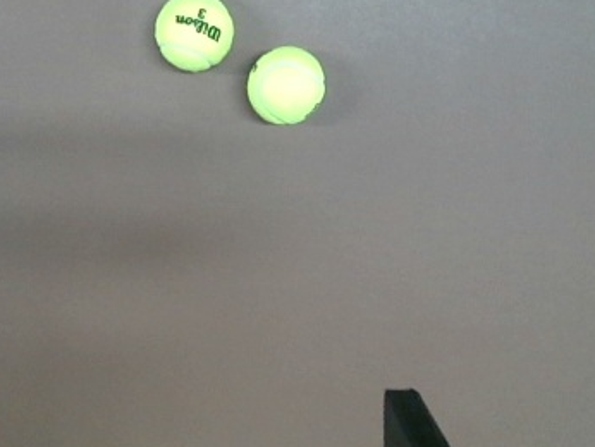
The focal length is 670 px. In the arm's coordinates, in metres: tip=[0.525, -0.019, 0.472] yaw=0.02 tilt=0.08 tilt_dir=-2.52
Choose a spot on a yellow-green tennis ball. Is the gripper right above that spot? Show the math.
Yellow-green tennis ball: at (191, 21)
Spot straight below the gripper: (249, 143)
Error right in the image: about -0.045 m
Error up in the image: about 0.112 m
Image right, in the arm's axes = (cos(yaw), sin(yaw)) = (cos(0.02), sin(0.02)) = (1.000, 0.020)
Image up, in the arm's axes = (-sin(yaw), cos(yaw)) = (-0.020, 1.000)
Move = error right * image right + error up * image up = -0.045 * (1.000, 0.020) + 0.112 * (-0.020, 1.000) = (-0.047, 0.111) m
Target = tip + move = (0.525, -0.019) + (-0.047, 0.111) = (0.478, 0.092) m
Distance to move = sqrt((-0.047)^2 + 0.111^2) = 0.121 m
Lined up (within 0.02 m)? 0.121 >= 0.02, so no
